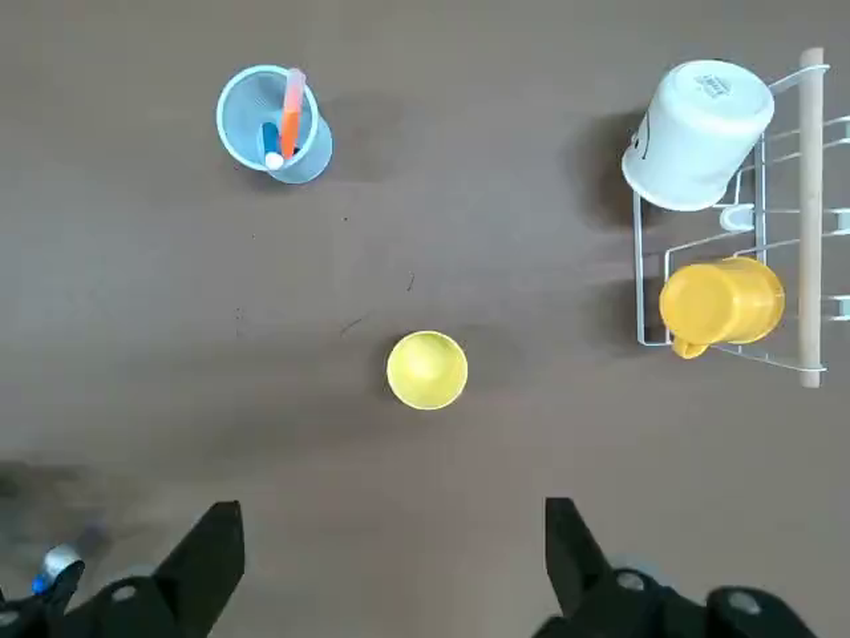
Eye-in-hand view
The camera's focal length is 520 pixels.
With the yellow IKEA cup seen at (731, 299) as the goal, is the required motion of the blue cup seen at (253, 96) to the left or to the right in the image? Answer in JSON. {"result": "right"}
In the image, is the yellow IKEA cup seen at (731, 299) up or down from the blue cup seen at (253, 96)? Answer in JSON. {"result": "down"}
